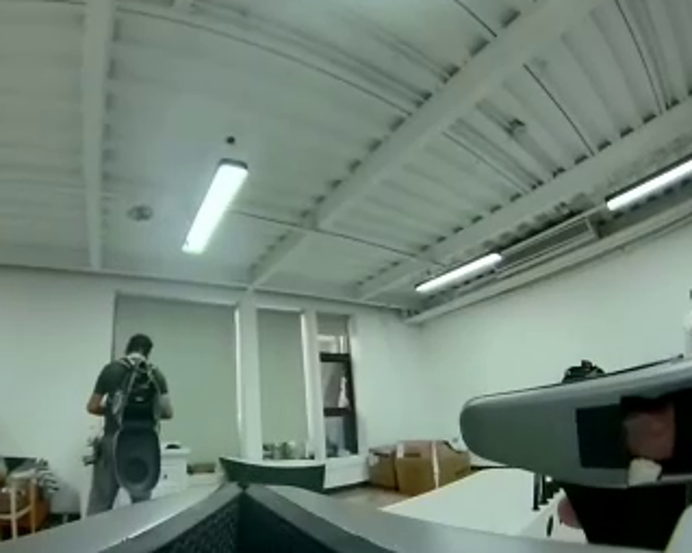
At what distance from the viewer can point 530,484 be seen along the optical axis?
1688 millimetres

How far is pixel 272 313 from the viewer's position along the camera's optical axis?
4.448 m

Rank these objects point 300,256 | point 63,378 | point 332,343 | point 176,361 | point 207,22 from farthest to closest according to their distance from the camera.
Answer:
1. point 332,343
2. point 300,256
3. point 176,361
4. point 63,378
5. point 207,22

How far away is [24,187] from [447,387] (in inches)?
235.11

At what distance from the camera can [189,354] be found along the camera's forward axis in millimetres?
3471

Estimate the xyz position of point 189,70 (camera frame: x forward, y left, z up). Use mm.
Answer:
(1526, 770, 1165)

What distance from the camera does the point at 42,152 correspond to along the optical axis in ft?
5.212

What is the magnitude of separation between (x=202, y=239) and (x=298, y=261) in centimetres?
163.4

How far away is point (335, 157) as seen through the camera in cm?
247.7

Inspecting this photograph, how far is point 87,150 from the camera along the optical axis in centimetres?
153.0

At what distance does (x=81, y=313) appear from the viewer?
8.907 feet

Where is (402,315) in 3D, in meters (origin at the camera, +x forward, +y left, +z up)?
(5.896, -0.997, -0.671)

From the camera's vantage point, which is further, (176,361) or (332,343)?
(332,343)

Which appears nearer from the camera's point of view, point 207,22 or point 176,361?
point 207,22

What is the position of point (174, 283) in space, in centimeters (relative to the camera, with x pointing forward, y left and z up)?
(358.3, 204.6, -4.3)

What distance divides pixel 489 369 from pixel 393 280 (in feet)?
6.486

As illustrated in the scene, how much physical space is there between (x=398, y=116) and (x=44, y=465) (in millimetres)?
4171

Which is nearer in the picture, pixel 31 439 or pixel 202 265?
pixel 31 439

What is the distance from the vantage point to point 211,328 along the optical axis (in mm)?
3778

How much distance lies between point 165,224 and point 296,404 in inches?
113.47

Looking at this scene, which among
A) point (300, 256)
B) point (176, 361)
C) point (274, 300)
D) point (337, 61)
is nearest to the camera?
point (337, 61)

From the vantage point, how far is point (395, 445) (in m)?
4.049

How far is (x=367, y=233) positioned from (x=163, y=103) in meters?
2.407
